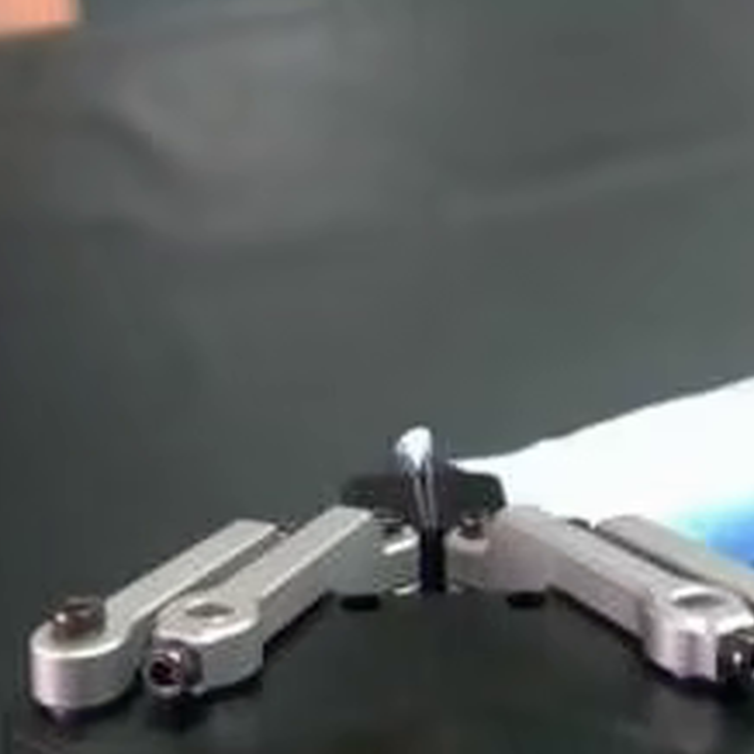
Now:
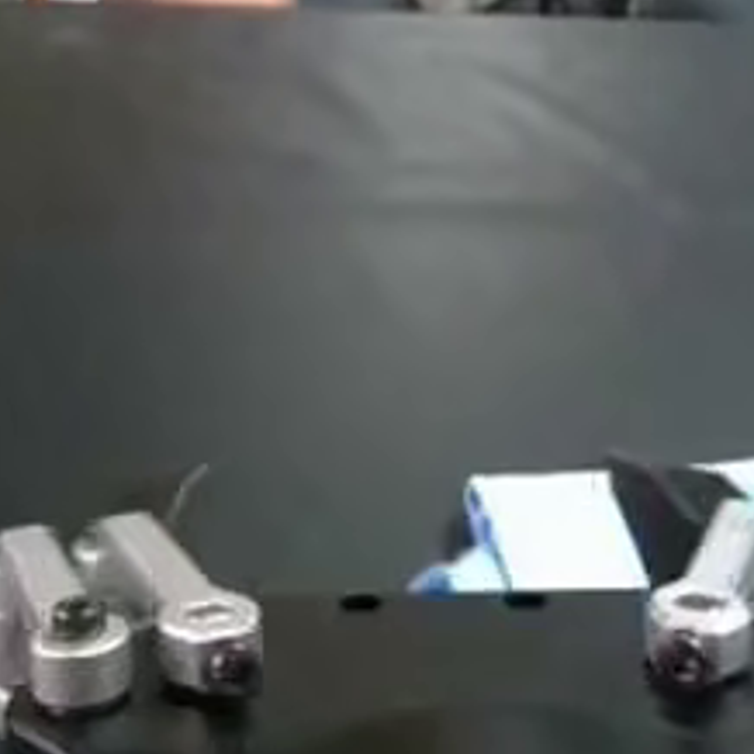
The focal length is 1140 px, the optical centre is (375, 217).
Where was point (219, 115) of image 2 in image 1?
[10, 181]
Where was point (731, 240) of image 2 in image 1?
[529, 222]
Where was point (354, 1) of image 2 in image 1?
out of view
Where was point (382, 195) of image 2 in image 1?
[190, 245]
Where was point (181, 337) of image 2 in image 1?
[20, 463]
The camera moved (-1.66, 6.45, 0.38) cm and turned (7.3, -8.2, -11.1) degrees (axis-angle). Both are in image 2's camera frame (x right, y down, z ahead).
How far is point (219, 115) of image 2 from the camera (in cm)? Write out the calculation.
In image 1: (10, 181)
Lens distortion: small
Without the rotation = (10, 181) rotated by (-7.3, 8.2, 11.1) degrees = (182, 273)
Disparity in y = 273 - 115 = 158 px
Pixels from centre = 273 - 217 = 56 px
Depth = (focal length * move down - pixels from centre * move ahead) / disparity = (1140 * 6.45 - 56 * 0.38) / 158 = (7353 - 21.28) / 158 = 7331.72 / 158 = 46.4 cm
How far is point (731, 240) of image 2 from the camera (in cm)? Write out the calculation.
In image 1: (529, 222)
Lens distortion: small
Without the rotation = (529, 222) rotated by (-7.3, 8.2, 11.1) degrees = (683, 417)
Disparity in y = 417 - 240 = 177 px
Pixels from centre = 417 - 217 = 200 px
Depth = (focal length * move down - pixels from centre * move ahead) / disparity = (1140 * 6.45 - 200 * 0.38) / 177 = (7353 - 76) / 177 = 7277 / 177 = 41.1 cm
